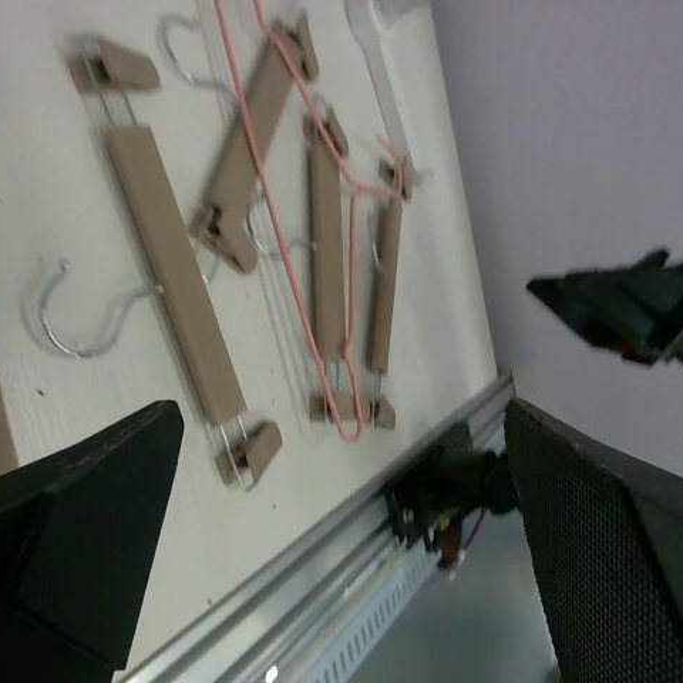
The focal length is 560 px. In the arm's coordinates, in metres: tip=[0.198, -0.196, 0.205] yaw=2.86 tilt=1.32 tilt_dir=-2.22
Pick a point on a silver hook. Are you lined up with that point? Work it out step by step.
Silver hook: pixel (100, 349)
Going straight down, the gripper lands at: (18, 442)
Offset right in the image ≈ 0.041 m
Offset up in the image ≈ 0.055 m
Image right, in the arm's axes = (cos(yaw), sin(yaw)) = (cos(2.86), sin(2.86)) = (-0.961, 0.278)
Image up, in the arm's axes = (-sin(yaw), cos(yaw)) = (-0.278, -0.961)
Move = offset right × image right + offset up × image up = 0.041 × (-0.961, 0.278) + 0.055 × (-0.278, -0.961) = (-0.055, -0.041) m
Goal = tip + move = (0.198, -0.196) + (-0.055, -0.041) = (0.143, -0.237) m
Length of the move = √((-0.055)² + (-0.041)²) = 0.069 m
Lined up (within 0.02 m)? 0.069 ≥ 0.02, so no
